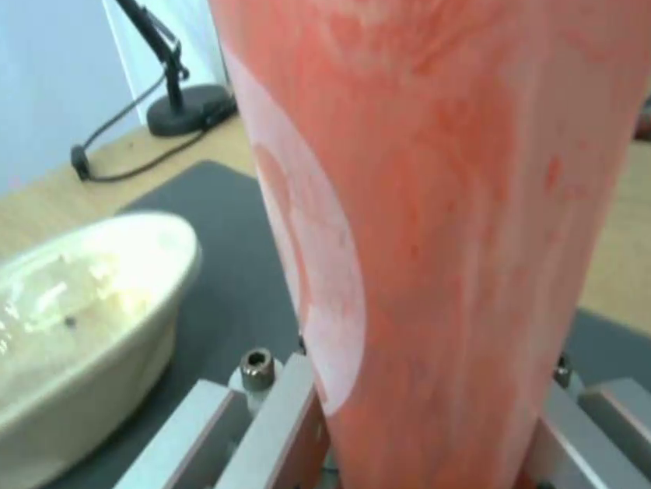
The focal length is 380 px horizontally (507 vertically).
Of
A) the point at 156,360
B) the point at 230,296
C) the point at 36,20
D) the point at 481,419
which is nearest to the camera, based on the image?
the point at 481,419

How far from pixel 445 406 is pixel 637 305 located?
0.869 feet

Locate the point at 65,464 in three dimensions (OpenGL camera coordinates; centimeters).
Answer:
(-14.7, -9.4, -21.9)

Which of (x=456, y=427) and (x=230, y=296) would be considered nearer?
(x=456, y=427)

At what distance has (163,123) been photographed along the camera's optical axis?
0.589 metres

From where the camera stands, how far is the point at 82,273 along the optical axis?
0.282 m

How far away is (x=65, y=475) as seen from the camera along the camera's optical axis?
0.221m

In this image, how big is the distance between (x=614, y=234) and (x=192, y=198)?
1.277 ft

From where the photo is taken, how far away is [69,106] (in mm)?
1004

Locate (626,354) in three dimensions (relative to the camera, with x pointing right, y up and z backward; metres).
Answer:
(0.185, -0.051, -0.219)

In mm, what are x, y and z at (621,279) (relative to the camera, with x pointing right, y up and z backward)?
(212, -19, -258)

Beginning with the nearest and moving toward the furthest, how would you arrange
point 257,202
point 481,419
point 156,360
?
1. point 481,419
2. point 156,360
3. point 257,202

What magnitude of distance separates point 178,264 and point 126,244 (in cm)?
5.3

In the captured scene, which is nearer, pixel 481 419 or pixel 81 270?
pixel 481 419

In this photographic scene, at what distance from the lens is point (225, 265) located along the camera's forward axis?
12.82 inches

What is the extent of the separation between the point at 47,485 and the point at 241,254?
0.172 m

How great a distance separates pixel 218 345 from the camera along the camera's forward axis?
0.269 m

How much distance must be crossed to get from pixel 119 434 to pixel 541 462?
9.42 inches

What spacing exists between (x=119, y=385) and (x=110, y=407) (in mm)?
12

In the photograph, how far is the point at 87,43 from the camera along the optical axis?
1.005 meters

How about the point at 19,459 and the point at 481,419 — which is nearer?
the point at 481,419

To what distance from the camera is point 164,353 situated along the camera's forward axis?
0.840 ft

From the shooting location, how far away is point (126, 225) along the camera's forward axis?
11.26 inches
